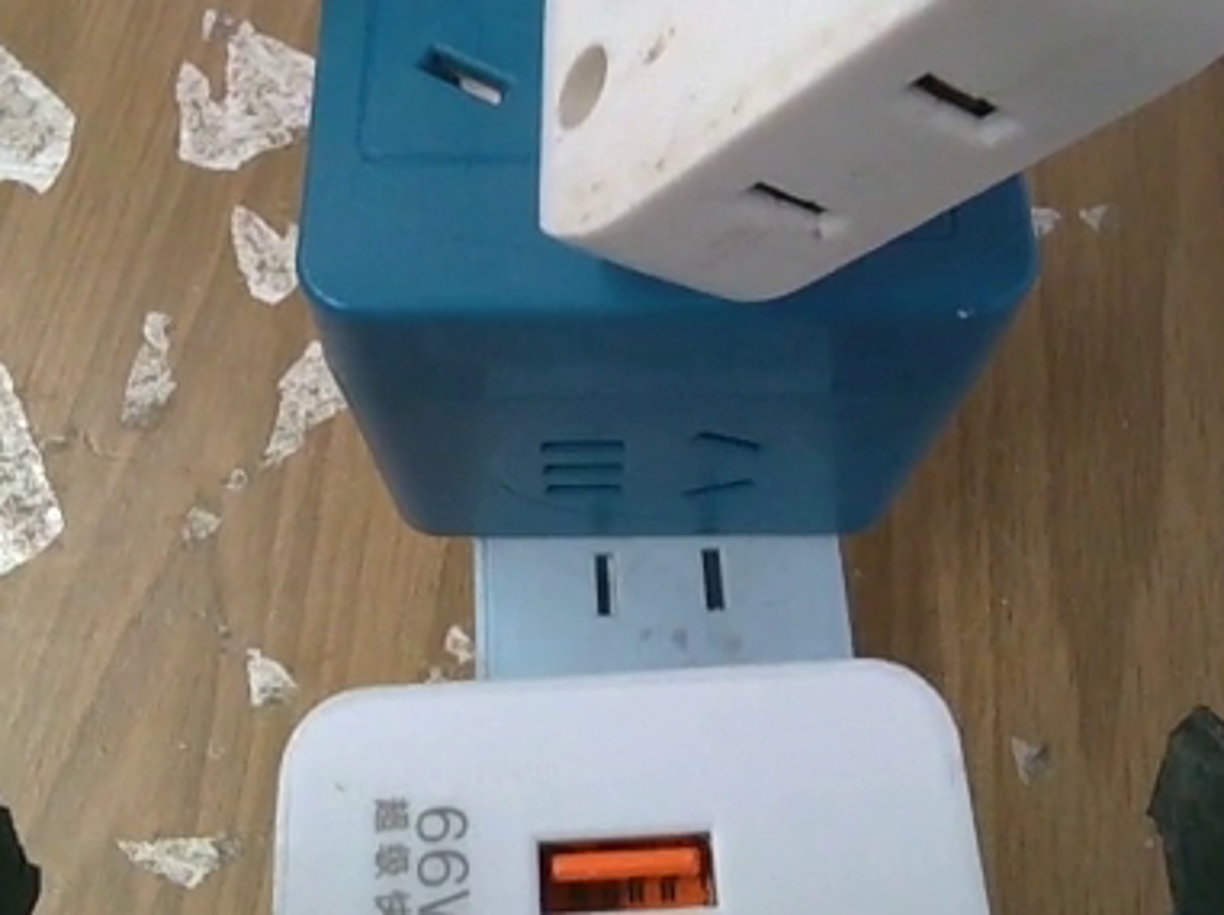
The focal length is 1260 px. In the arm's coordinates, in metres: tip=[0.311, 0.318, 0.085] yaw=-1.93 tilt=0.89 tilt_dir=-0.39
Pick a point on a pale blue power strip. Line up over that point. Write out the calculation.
Pale blue power strip: at (618, 601)
Spot straight below the gripper: (589, 812)
Error right in the image ~ 0.006 m
Error up in the image ~ 0.028 m
Image right, in the arm's axes = (cos(yaw), sin(yaw)) = (cos(-1.93), sin(-1.93)) = (-0.352, -0.936)
Image up, in the arm's axes = (-sin(yaw), cos(yaw)) = (0.936, -0.352)
Move = error right * image right + error up * image up = 0.006 * (-0.352, -0.936) + 0.028 * (0.936, -0.352) = (0.024, -0.015) m
Target = tip + move = (0.311, 0.318) + (0.024, -0.015) = (0.335, 0.303) m
Length of the move = sqrt(0.024**2 + (-0.015)**2) = 0.028 m
Already lined up (within 0.02 m)? 0.028 >= 0.02, so no
